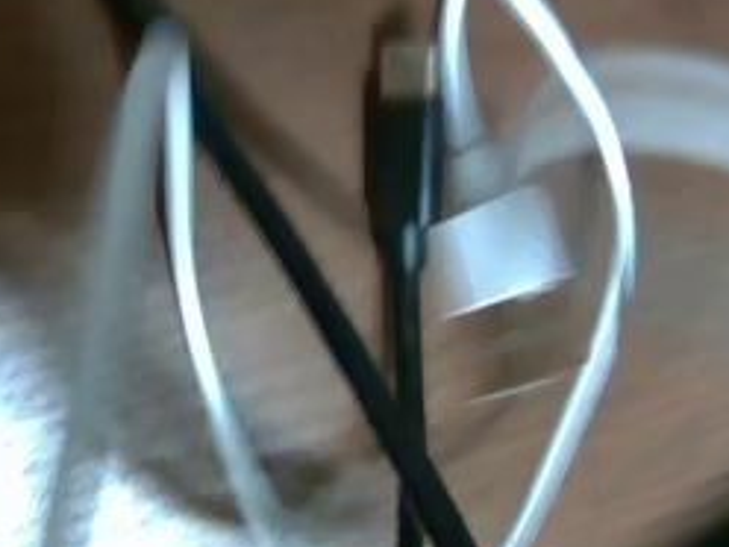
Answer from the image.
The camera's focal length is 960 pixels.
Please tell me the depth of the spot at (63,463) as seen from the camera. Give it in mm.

135 millimeters or so.

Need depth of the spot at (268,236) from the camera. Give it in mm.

Around 139 millimeters.

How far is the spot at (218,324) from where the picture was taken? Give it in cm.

About 14.0 centimeters.

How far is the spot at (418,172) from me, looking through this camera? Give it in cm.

Depth: 14.4 centimeters.

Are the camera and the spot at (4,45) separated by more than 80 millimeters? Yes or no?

yes

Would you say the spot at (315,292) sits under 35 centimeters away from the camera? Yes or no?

yes

